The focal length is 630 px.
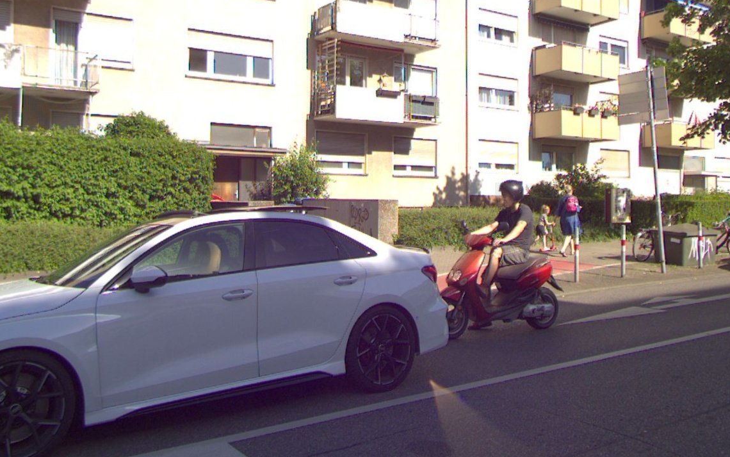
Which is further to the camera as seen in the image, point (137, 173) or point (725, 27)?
point (725, 27)

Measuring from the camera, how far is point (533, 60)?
28327 mm

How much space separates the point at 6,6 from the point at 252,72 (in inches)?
378

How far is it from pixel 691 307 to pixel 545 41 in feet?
70.9

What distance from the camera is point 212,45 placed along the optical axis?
19240 millimetres

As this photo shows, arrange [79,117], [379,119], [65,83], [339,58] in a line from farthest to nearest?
[339,58] > [379,119] > [79,117] > [65,83]

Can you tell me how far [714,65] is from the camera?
58.2 ft

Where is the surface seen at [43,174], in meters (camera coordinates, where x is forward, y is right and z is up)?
(12.61, -6.66, 1.06)

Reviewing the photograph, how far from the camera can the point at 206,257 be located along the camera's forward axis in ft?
15.7

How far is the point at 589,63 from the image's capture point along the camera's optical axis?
93.4ft

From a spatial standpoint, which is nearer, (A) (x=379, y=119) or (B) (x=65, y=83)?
(B) (x=65, y=83)

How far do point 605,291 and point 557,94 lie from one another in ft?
71.7

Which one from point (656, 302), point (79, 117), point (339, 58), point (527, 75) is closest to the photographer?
point (656, 302)

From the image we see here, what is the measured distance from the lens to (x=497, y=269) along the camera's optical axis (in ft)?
24.1

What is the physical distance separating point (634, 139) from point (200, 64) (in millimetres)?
22574

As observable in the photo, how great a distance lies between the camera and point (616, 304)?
8.98 metres

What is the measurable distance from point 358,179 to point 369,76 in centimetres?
373

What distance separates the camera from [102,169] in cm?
1331

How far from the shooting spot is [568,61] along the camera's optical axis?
27.6m

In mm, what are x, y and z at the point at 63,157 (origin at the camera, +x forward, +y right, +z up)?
(12910, -6404, 1434)

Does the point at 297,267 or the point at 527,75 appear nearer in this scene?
the point at 297,267

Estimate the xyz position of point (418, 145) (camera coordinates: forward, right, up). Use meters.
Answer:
(25.06, 2.09, 3.18)

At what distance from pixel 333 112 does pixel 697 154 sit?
2600 cm
